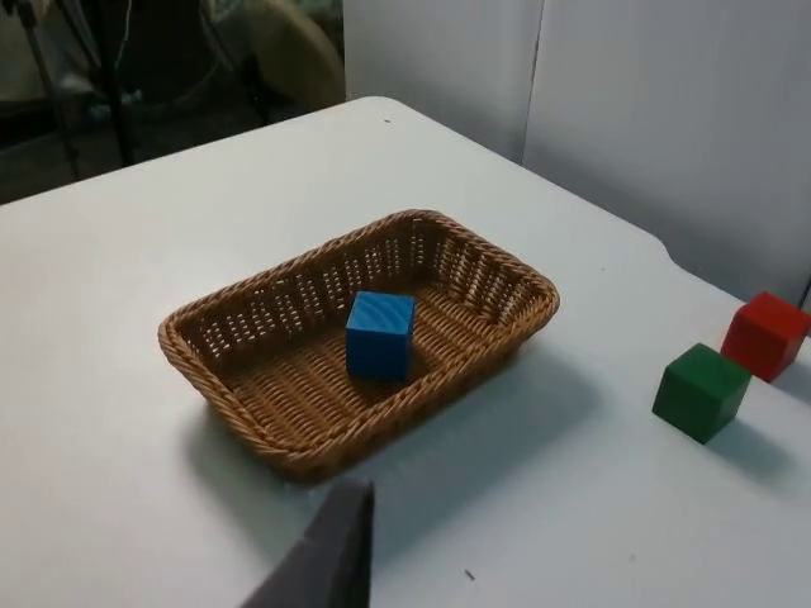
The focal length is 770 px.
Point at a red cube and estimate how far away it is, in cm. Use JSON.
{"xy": [767, 332], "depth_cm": 66.1}
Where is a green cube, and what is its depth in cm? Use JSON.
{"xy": [702, 389], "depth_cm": 59.7}
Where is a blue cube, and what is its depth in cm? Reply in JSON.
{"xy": [382, 317], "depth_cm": 62.4}
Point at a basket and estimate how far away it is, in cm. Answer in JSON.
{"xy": [257, 345], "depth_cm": 67.0}
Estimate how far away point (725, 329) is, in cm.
73.5
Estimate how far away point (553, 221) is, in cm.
87.7
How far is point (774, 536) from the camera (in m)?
0.554
